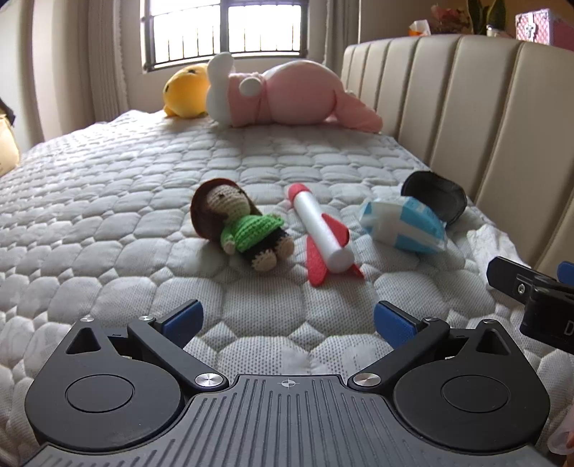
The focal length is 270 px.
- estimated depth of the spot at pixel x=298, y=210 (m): 0.33
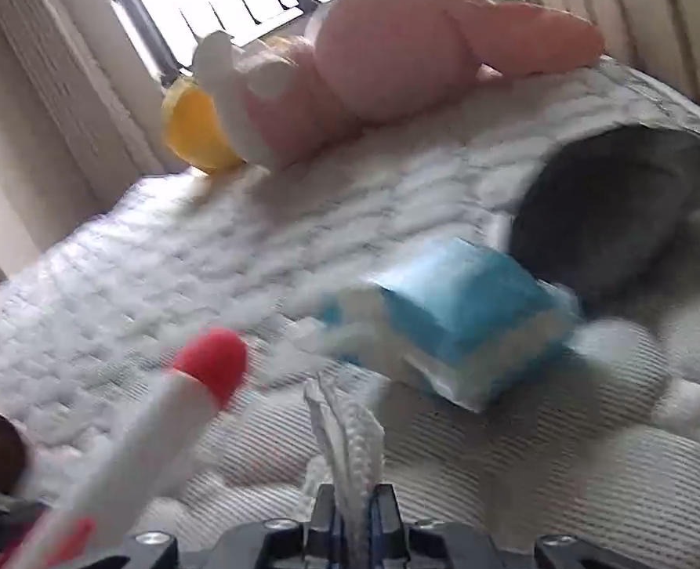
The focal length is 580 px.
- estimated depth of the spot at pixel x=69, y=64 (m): 2.11
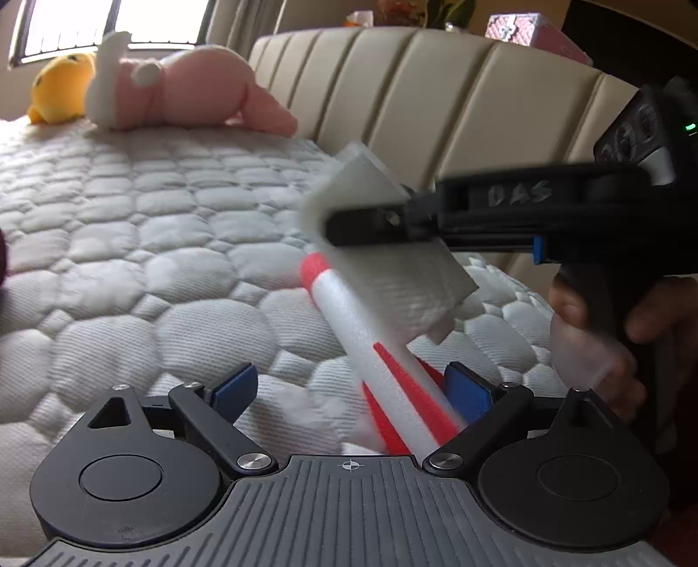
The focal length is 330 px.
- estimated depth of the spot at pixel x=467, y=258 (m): 0.39
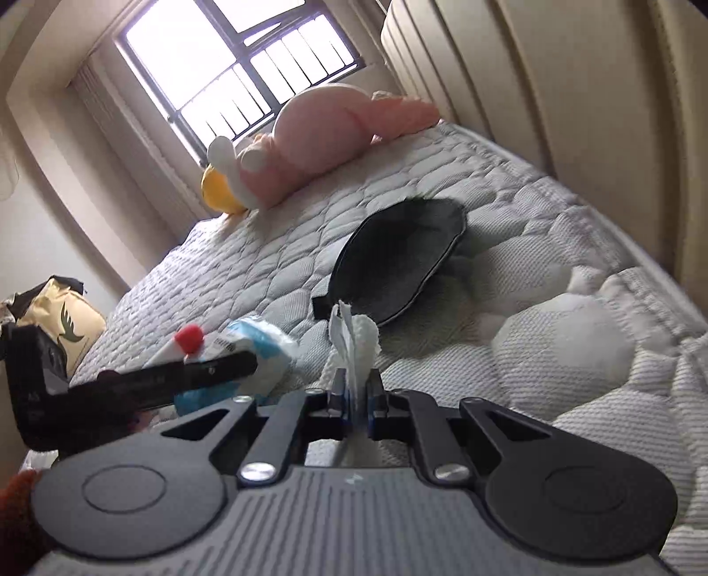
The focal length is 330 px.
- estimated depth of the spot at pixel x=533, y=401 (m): 0.13
